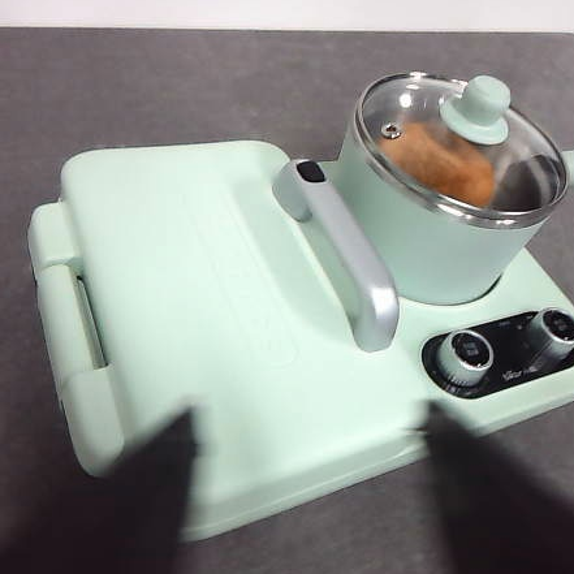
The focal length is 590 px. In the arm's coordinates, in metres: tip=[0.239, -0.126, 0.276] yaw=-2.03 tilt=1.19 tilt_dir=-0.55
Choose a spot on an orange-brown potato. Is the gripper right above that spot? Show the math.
Orange-brown potato: pixel (441, 165)
Where the gripper would land: below the picture
Gap right in the picture ≈ 0.115 m
Gap up in the picture ≈ 0.288 m
Picture right, in the arm's axes = (cos(yaw), sin(yaw)) = (cos(-2.03), sin(-2.03)) = (-0.443, -0.896)
Picture up, in the arm's axes = (-sin(yaw), cos(yaw)) = (0.896, -0.443)
Move = gap right × picture right + gap up × picture up = 0.115 × (-0.443, -0.896) + 0.288 × (0.896, -0.443) = (0.207, -0.231) m
Target = tip + move = (0.239, -0.126) + (0.207, -0.231) = (0.446, -0.357) m
Length of the move = √(0.207² + (-0.231)²) = 0.310 m
Lined up (within 0.02 m)? 0.310 ≥ 0.02, so no
